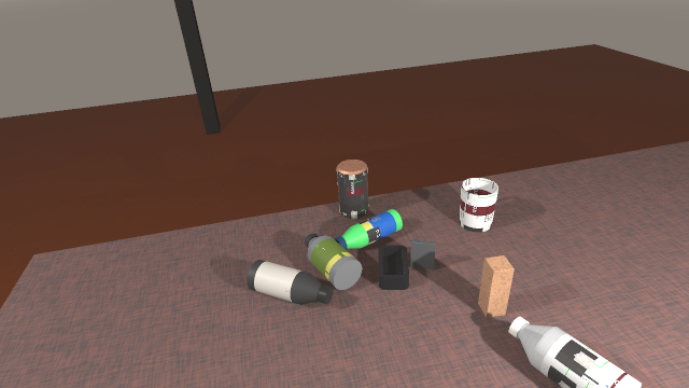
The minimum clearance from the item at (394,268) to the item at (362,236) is 1.3in.
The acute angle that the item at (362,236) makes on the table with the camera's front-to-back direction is 59°.
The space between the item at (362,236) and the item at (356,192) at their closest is 1.9in.
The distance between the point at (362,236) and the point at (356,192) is 4.5in.
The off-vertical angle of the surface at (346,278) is 0°.
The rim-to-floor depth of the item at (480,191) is 3.4in.
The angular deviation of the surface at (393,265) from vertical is 90°.
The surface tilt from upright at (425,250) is 0°.
